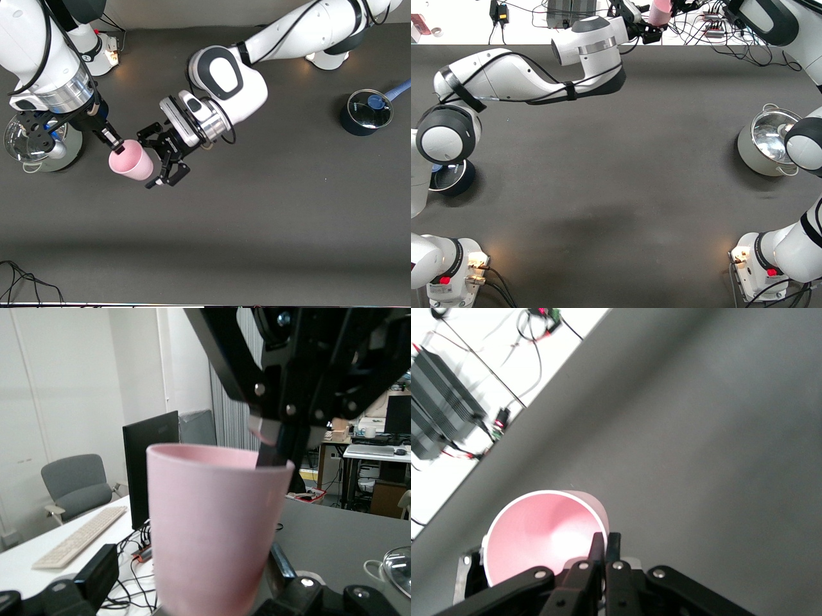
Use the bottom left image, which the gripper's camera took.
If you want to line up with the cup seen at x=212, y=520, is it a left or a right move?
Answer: Right
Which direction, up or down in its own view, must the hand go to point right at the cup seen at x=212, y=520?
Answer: Up
